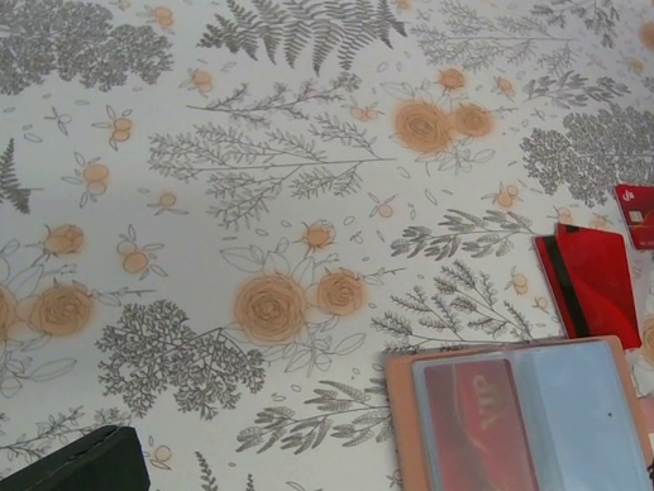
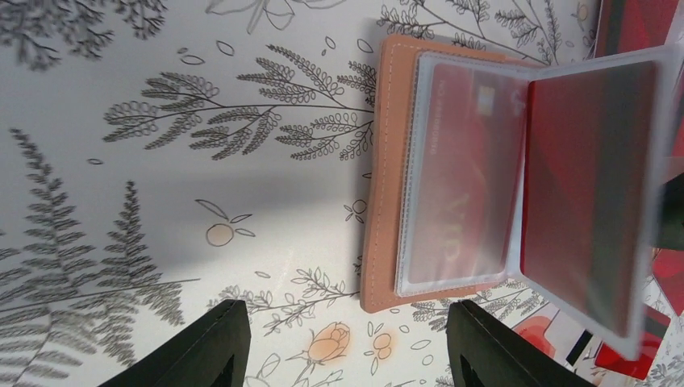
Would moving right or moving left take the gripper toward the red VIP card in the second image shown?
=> right
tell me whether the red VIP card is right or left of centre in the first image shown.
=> right
